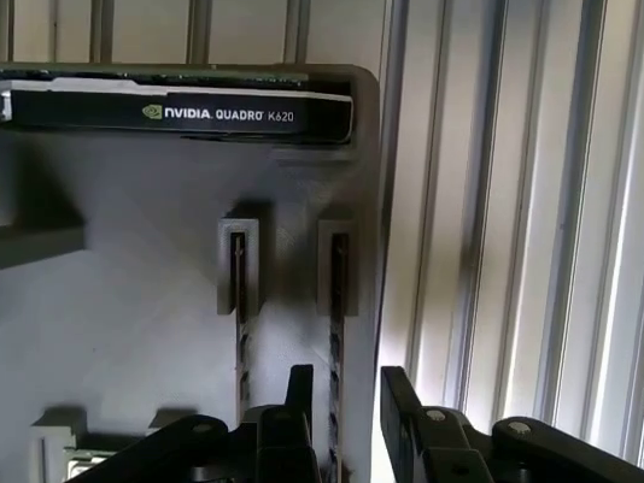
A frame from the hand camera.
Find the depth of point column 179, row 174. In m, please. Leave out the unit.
0.186
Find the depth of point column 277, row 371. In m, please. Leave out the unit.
0.196
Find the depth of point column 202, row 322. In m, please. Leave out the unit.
0.193
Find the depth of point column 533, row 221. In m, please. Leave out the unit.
0.196
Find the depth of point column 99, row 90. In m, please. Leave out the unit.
0.111
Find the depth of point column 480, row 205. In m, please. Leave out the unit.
0.195
